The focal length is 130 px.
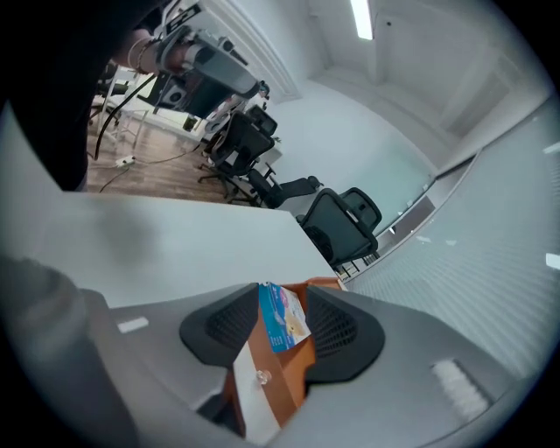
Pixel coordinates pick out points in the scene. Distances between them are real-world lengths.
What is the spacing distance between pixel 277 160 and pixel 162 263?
261.1 centimetres

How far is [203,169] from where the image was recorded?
1777 millimetres

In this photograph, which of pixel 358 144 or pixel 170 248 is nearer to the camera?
pixel 170 248

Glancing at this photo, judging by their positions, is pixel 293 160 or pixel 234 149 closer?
pixel 234 149

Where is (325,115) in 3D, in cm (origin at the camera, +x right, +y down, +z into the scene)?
(78.9, -193.3, 194.9)

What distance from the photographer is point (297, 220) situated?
126.7cm

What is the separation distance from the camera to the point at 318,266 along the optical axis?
529 millimetres

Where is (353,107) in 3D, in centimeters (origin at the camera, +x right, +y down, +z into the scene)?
(124.8, -200.9, 169.0)

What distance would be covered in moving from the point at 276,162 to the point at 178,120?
234.2 centimetres

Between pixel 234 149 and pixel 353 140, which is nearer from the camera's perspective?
pixel 234 149

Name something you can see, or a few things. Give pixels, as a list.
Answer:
- bandage box [283, 316]

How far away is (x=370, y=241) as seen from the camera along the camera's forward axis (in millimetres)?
721

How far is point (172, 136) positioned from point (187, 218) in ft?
9.127

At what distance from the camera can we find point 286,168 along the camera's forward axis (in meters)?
2.346

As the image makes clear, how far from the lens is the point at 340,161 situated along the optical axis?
1.858 m

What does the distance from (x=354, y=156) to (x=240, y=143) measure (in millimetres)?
1649

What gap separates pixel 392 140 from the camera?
1426mm

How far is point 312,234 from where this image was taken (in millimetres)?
993
